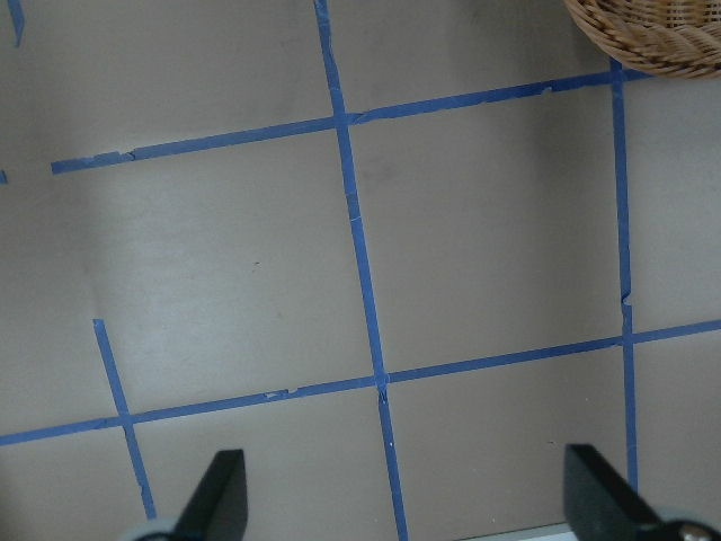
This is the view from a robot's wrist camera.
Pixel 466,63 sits 42.9 cm from the camera.
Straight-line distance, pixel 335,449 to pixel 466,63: 36.9 cm.
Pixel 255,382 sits 48.7 cm from the camera.
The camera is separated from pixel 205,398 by 48.8 cm.
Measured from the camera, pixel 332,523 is 52.6 cm away.
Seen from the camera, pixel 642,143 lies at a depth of 44.8 cm.
